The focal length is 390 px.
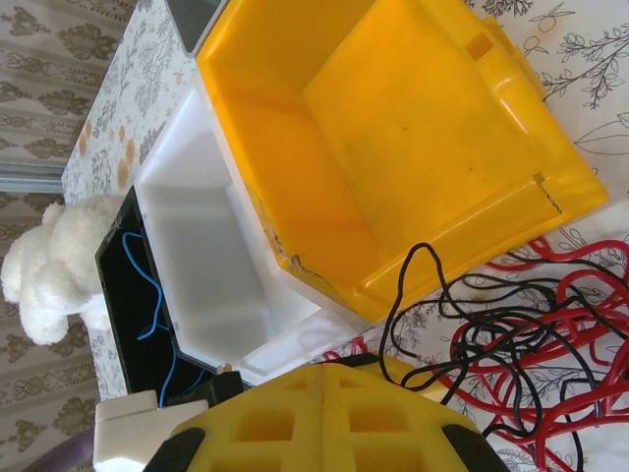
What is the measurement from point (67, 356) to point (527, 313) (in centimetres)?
77.4

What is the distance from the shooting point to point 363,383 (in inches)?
3.08

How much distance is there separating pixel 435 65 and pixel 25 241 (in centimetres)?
51.0

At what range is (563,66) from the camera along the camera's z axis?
16.9cm

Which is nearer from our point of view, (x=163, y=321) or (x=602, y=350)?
(x=602, y=350)

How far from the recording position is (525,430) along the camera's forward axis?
0.592ft

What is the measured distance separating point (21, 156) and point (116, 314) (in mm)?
562

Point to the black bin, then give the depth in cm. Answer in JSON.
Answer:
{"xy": [116, 246], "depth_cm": 35.7}

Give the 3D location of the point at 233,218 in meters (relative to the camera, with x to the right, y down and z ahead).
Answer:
(-0.074, -0.015, 0.337)

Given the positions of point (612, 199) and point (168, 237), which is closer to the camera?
point (612, 199)

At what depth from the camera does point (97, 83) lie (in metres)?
0.604

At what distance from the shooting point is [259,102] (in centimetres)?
23.1

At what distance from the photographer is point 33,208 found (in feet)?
2.443

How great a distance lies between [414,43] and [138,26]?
404 mm

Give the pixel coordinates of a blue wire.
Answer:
(160, 293)

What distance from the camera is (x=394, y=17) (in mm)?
221

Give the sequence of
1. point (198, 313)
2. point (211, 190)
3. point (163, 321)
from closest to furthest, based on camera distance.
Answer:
point (198, 313) < point (211, 190) < point (163, 321)

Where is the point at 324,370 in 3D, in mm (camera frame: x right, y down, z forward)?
(2, 30, 85)

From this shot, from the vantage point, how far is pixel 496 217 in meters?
0.152
